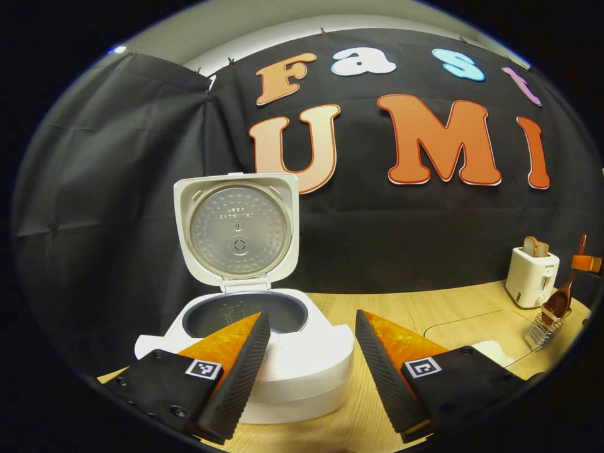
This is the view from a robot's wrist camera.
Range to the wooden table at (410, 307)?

Around 48.2 centimeters.

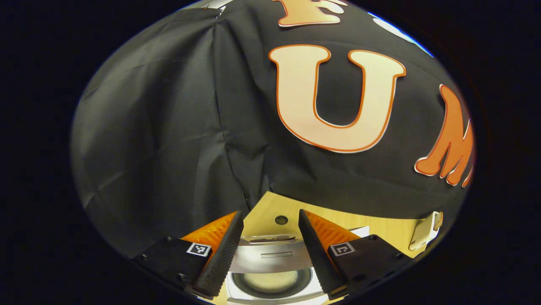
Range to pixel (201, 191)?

Around 54.0 centimeters.

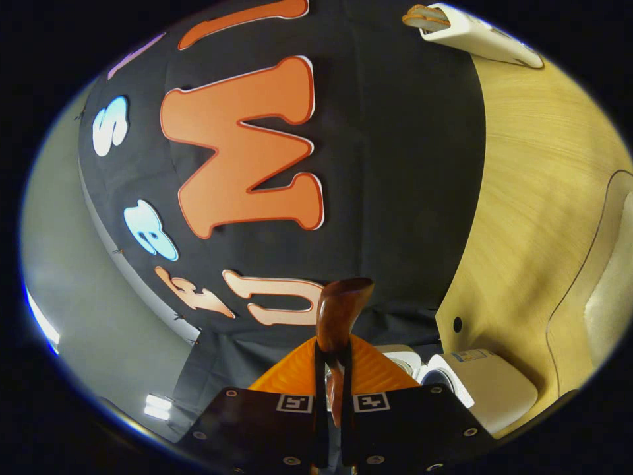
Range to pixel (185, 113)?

Around 27.8 centimeters.

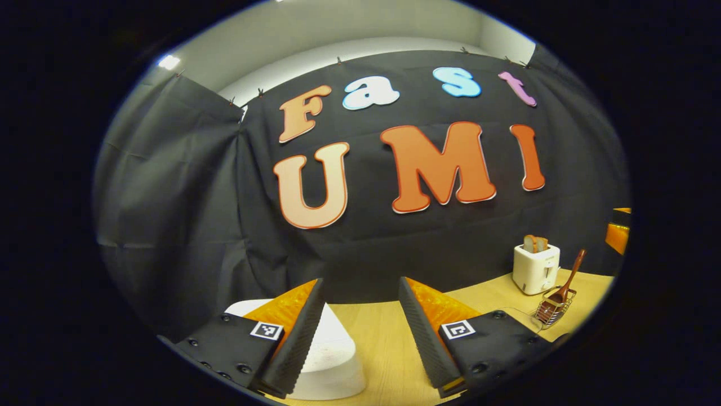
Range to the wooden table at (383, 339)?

Around 38.3 centimeters.

